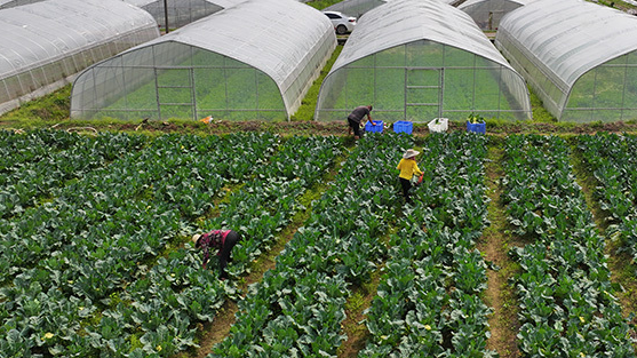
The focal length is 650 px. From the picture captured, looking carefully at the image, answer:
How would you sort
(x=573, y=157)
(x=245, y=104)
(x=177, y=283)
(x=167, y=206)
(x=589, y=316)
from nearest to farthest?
(x=589, y=316) < (x=177, y=283) < (x=167, y=206) < (x=573, y=157) < (x=245, y=104)

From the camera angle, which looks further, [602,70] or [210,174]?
[602,70]

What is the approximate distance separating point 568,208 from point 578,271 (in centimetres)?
281

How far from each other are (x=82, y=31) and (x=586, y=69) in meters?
21.4

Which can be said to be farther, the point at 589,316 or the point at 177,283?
the point at 177,283

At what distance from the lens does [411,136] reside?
18484 millimetres

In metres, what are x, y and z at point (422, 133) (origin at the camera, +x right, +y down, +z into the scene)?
(3.25, -1.43, 19.90)

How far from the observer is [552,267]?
37.1 feet

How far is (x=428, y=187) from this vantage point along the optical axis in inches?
590

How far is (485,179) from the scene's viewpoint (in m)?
15.7

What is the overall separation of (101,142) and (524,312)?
13.4m

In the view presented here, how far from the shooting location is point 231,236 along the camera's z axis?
1158cm

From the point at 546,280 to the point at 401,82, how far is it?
1185 centimetres

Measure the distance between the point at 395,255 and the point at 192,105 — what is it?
1250 centimetres

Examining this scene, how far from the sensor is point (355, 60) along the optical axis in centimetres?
2127

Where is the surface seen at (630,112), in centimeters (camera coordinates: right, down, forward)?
(1019, -217, 2023)

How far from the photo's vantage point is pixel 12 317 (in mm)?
10388

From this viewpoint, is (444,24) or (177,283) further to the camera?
(444,24)

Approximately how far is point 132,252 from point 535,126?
12.9m

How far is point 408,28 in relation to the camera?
2350 cm

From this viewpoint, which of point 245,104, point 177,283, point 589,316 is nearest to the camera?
point 589,316

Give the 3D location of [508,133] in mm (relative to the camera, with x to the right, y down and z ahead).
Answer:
(5840, -1407, 19414)

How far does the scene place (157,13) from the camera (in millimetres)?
42944
